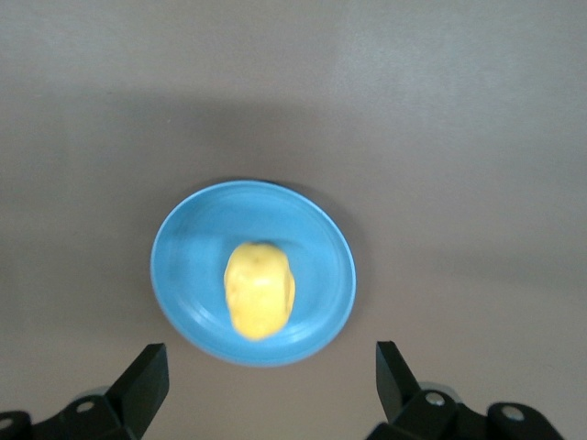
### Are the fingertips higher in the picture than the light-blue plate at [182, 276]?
No.

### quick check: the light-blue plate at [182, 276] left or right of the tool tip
Left.

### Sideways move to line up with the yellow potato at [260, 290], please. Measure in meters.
Left by 0.018m.

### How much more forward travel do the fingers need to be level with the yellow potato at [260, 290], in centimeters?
~14.2cm.

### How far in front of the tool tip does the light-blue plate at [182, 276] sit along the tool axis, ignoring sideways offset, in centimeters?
~20.0cm.

